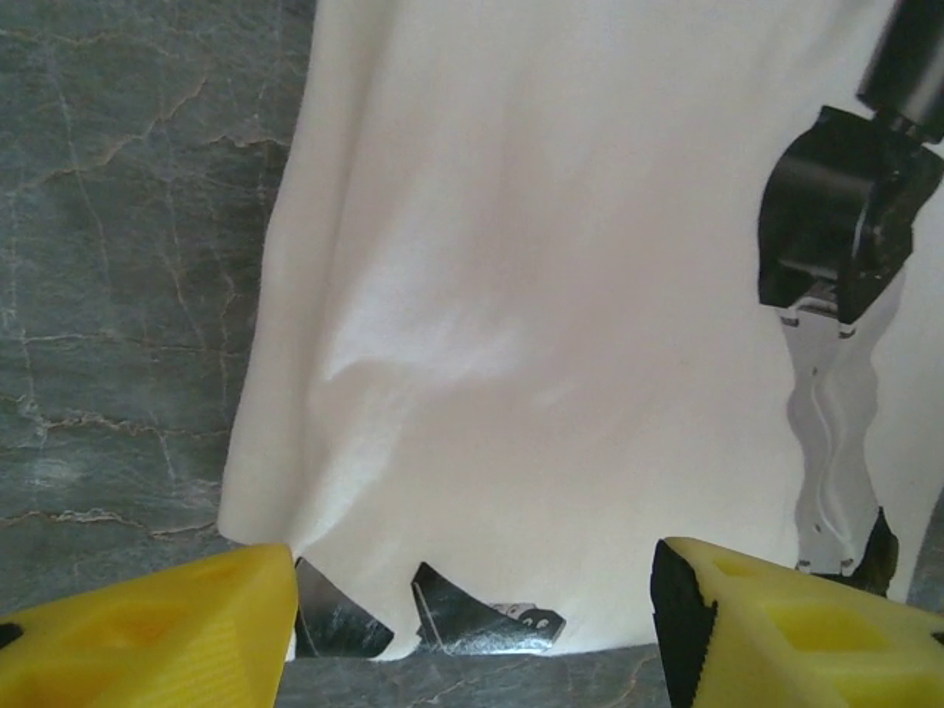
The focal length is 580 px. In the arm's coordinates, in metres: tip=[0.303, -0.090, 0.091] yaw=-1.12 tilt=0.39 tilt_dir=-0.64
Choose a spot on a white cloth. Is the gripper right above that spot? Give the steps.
White cloth: pixel (519, 379)
Where the gripper would land: (383, 412)
Offset right in the picture ≈ 0.042 m
Offset up in the picture ≈ 0.004 m
Picture right, in the arm's axes = (cos(yaw), sin(yaw)) = (cos(-1.12), sin(-1.12)) = (0.436, -0.900)
Picture up, in the arm's axes = (-sin(yaw), cos(yaw)) = (0.900, 0.436)
Move = offset right × picture right + offset up × picture up = 0.042 × (0.436, -0.900) + 0.004 × (0.900, 0.436) = (0.022, -0.036) m
Target = tip + move = (0.303, -0.090) + (0.022, -0.036) = (0.325, -0.126) m
Length of the move = √(0.022² + (-0.036)²) = 0.042 m
Lined up (within 0.02 m)? 0.042 ≥ 0.02, so no
